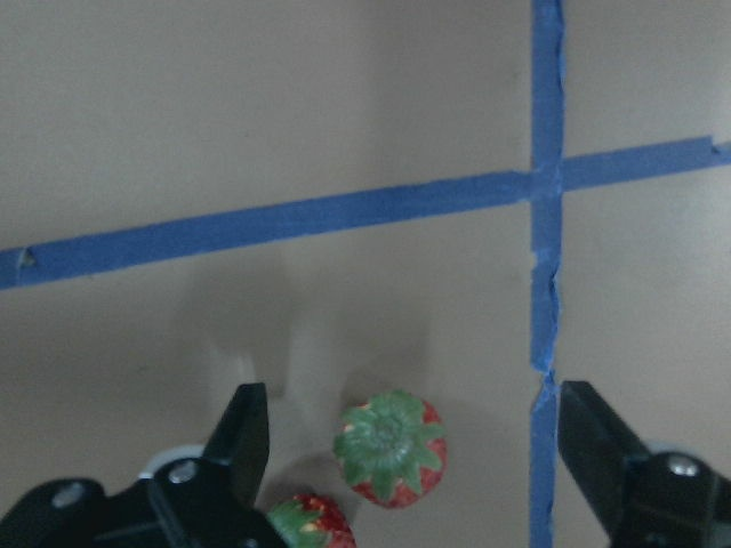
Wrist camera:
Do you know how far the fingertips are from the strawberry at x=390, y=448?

21 mm

